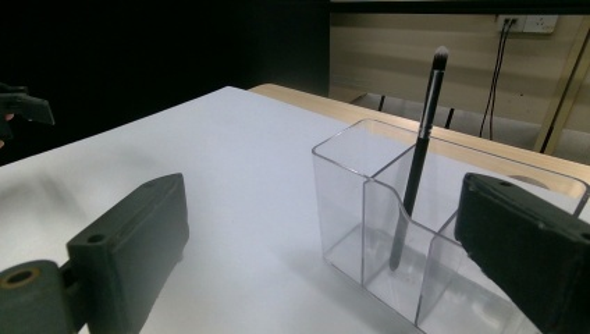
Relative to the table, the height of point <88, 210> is 0.000 metres.
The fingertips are 0.126 metres off the table.
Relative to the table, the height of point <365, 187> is 0.092 metres.
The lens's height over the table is 0.195 metres.
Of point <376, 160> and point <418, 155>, point <376, 160> is lower.
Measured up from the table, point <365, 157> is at 0.072 metres.
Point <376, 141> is 0.087 metres above the table.
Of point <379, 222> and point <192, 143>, point <379, 222> is higher.
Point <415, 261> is 0.059 metres above the table.
